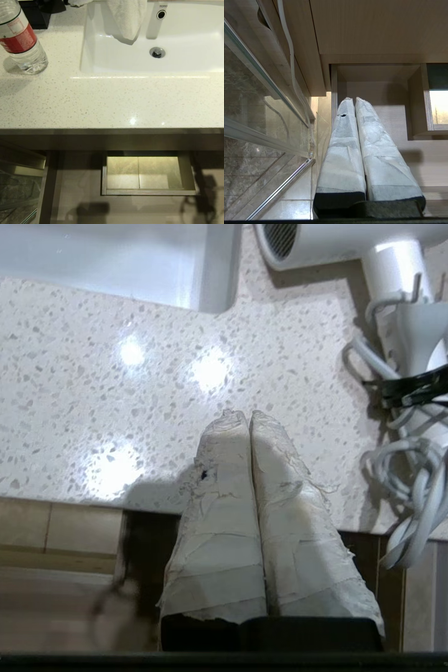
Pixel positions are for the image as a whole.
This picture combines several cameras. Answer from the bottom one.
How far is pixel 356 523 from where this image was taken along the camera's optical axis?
26.4 centimetres

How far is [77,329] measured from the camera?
0.240m

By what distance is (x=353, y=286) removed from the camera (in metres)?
0.289

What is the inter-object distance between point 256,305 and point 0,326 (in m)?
0.158

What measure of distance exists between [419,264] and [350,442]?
0.115 m

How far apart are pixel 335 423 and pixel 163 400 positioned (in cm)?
11.5

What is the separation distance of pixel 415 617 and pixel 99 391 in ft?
1.744

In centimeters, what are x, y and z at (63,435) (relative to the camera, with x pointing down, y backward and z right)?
(-0.7, -23.1, -9.3)

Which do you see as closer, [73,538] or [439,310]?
[439,310]

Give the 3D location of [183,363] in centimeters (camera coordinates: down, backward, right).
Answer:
(-5.3, -25.2, -2.6)

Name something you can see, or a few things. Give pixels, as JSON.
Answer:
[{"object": "white sink", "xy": [211, 283]}, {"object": "hair dryer", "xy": [361, 239]}, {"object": "black tie", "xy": [419, 387]}]

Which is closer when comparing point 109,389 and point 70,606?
point 109,389

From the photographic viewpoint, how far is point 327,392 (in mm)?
273

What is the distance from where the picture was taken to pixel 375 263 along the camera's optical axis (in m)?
0.250

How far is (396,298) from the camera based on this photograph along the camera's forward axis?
0.799ft

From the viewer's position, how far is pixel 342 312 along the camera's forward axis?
28.4 cm

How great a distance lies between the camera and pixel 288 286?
277mm
